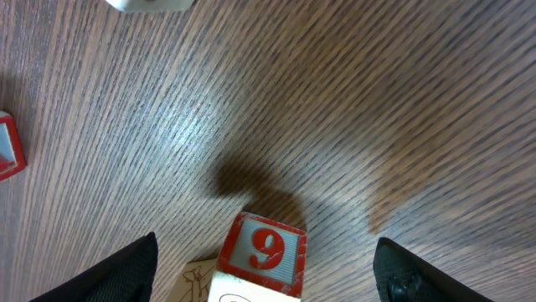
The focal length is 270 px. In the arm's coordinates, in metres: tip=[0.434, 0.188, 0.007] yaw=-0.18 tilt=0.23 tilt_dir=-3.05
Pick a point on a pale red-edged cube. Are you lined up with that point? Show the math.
Pale red-edged cube: at (13, 167)
Going straight down, the gripper lands at: (264, 250)
Offset right in the image ≈ -0.120 m
Offset up in the image ≈ 0.011 m
Image right, in the arm's axes = (cos(yaw), sin(yaw)) = (cos(-0.18), sin(-0.18)) = (0.984, -0.179)
Image up, in the arm's axes = (-sin(yaw), cos(yaw)) = (0.179, 0.984)
Move = offset right × image right + offset up × image up = -0.120 × (0.984, -0.179) + 0.011 × (0.179, 0.984) = (-0.116, 0.032) m
New position = tip + move = (0.434, 0.188) + (-0.116, 0.032) = (0.318, 0.220) m
Distance to move = √((-0.116)² + 0.032²) = 0.120 m
Lined up (within 0.02 m)? 0.120 ≥ 0.02, so no
